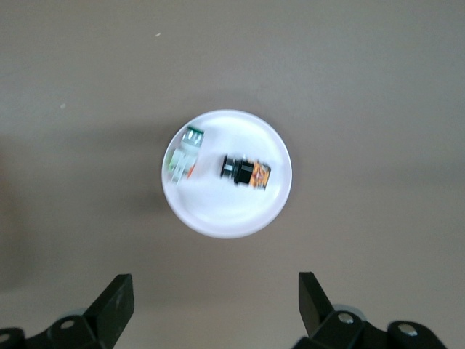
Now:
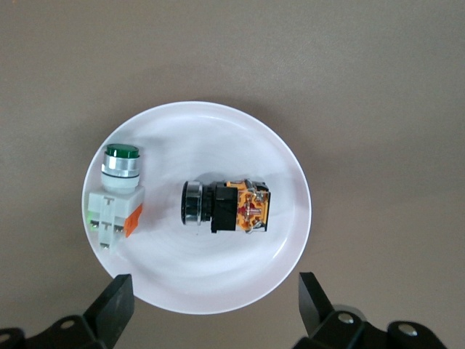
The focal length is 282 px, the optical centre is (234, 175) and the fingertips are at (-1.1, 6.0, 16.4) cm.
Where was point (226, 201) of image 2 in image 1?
[247, 169]
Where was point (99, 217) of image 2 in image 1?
[177, 164]
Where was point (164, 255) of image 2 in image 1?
[201, 196]
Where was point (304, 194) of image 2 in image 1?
[289, 174]
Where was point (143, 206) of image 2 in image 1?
[195, 165]
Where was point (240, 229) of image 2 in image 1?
[251, 186]
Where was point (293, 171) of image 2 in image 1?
[285, 161]
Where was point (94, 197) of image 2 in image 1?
[177, 152]
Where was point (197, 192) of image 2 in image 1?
[232, 161]
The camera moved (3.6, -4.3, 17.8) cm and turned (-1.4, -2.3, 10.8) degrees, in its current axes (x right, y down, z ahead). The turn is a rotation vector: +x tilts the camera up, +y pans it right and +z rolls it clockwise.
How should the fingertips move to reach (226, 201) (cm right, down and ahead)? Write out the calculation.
Same point in image 1: (247, 169)
Lens distortion: small
Corrected for the turn = (247, 169) rotated by (1.4, 2.3, -10.8) degrees = (256, 159)
Parallax in y = 159 - 201 = -42 px
Pixels from centre = 159 - 175 = -16 px
Depth = (focal length * move down - pixels from centre * move ahead) / parallax = (282 * (-4.3) - (-16) * 17.8) / (-42) = (-1212.6 - (-284.8)) / (-42) = -927.8 / (-42) = 22.1 cm
Right of the camera = (x - centre x) * depth / focal length = (226 - 234) * 22.1 / 282 = -0.6 cm
Down from the camera = (y - centre y) * depth / focal length = (201 - 175) * 22.1 / 282 = 2.0 cm
From the fingertips = (right, down, depth) - fingertips = (-0.6, 2.0, 22.1) - (-1.1, 6.0, 16.4) = (0.5, -4.0, 5.7) cm
Would the fingertips close on that exact spot? no
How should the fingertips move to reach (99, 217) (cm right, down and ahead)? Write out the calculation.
Same point in image 1: (177, 164)
Lens distortion: small
Corrected for the turn = (177, 164) rotated by (1.4, 2.3, -10.8) degrees = (187, 167)
Parallax in x = 187 - 99 = 88 px
Pixels from centre = 187 - 234 = -47 px
Depth = (focal length * move right - pixels from centre * move ahead) / parallax = (282 * 3.6 - (-47) * 17.8) / 88 = (1015.2 - (-836.6)) / 88 = 1851.8 / 88 = 21.0 cm
Right of the camera = (x - centre x) * depth / focal length = (99 - 234) * 21.0 / 282 = -10.1 cm
Down from the camera = (y - centre y) * depth / focal length = (217 - 175) * 21.0 / 282 = 3.1 cm
From the fingertips = (right, down, depth) - fingertips = (-10.1, 3.1, 21.0) - (-1.1, 6.0, 16.4) = (-9.0, -2.9, 4.6) cm
Would the fingertips close on that exact spot? no
